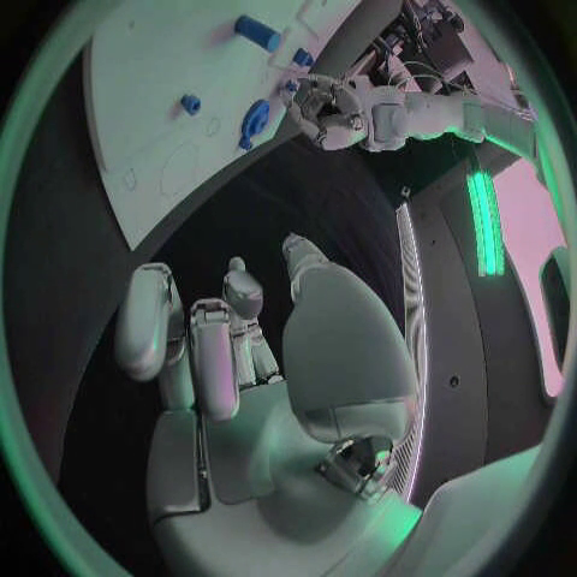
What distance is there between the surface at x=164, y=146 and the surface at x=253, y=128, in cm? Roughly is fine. approx. 17 centimetres
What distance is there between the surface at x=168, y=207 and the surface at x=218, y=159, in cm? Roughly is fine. approx. 10 centimetres
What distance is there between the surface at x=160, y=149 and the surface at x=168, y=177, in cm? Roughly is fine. approx. 4 centimetres
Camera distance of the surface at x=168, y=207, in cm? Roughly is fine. approx. 19 centimetres
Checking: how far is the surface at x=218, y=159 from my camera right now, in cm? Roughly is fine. approx. 23 centimetres
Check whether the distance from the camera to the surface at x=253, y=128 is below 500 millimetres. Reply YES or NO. YES
